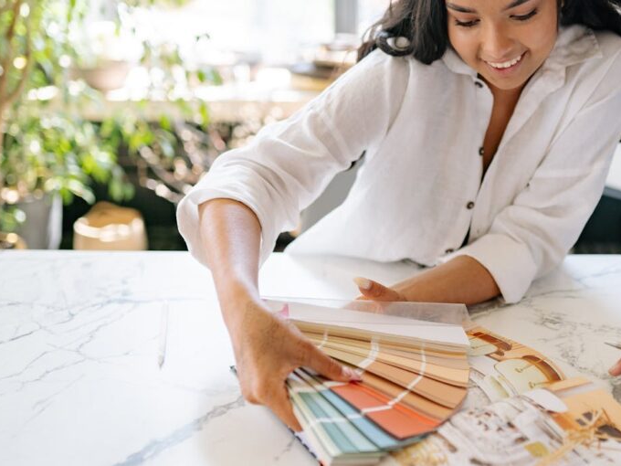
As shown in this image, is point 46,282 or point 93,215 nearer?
point 46,282

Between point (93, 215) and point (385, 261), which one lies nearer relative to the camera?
point (385, 261)

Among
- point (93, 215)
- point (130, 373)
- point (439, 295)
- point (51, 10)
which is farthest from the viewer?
point (93, 215)

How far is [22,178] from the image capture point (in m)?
2.78

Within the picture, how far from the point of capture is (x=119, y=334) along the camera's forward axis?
3.73 ft

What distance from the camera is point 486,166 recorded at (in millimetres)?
1453

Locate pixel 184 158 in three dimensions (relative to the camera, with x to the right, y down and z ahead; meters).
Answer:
(-0.52, -0.31, 3.29)

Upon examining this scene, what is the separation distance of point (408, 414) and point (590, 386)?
261mm

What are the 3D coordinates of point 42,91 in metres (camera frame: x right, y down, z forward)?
(-0.92, -0.49, 2.73)

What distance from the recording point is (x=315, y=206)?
1803 millimetres

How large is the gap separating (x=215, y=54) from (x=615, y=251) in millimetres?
1903

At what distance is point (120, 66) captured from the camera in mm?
3060

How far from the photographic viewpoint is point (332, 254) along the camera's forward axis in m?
1.49

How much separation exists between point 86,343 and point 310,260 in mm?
456

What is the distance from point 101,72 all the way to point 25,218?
25.4 inches

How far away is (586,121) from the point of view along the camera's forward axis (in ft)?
4.35

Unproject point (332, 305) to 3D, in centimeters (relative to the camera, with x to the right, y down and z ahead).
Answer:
(3, 10, 112)

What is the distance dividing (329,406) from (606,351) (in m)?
0.45

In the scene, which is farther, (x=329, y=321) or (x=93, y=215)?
(x=93, y=215)

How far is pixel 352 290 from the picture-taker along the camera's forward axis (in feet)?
4.26

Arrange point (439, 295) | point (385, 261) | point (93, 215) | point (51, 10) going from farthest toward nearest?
point (93, 215) → point (51, 10) → point (385, 261) → point (439, 295)

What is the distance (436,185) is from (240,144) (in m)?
1.67

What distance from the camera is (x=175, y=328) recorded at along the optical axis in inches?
45.6
